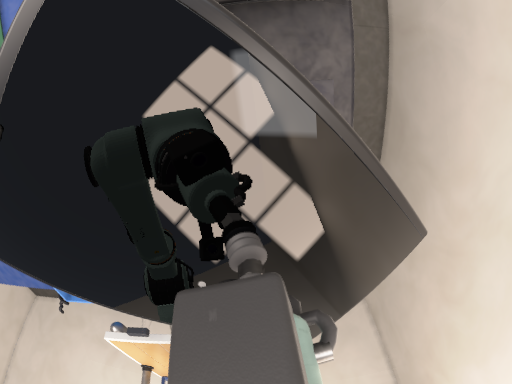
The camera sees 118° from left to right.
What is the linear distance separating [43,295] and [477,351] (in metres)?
3.87

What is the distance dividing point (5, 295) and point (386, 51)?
402.2cm

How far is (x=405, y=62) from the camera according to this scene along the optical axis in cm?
94.4

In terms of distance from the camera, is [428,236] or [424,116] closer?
[424,116]

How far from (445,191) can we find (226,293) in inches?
45.45

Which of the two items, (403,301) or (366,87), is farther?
(403,301)

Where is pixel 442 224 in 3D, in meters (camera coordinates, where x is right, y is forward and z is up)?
(0.847, 0.896, -0.148)

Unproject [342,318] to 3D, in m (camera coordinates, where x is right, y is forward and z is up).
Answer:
(0.711, 1.768, -1.039)

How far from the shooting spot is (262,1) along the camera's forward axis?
11.98 inches

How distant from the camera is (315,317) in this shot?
85 mm

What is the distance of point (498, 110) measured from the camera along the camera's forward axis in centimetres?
49.8

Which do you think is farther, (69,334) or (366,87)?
(69,334)

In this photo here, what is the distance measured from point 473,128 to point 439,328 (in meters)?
0.96

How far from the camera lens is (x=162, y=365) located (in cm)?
68.1

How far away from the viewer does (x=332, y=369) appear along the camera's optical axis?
1.43 metres

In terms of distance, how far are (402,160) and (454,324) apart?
893mm

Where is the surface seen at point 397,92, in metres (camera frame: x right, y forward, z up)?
(0.747, 1.087, 0.525)

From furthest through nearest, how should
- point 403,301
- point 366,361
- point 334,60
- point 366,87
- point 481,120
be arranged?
1. point 366,361
2. point 403,301
3. point 366,87
4. point 481,120
5. point 334,60

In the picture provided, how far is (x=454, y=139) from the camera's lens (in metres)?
0.76

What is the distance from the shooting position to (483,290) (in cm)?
61.7

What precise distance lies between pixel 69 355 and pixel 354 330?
102.56 inches

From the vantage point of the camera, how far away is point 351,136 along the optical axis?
0.385 ft

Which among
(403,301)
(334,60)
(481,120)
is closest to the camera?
(334,60)
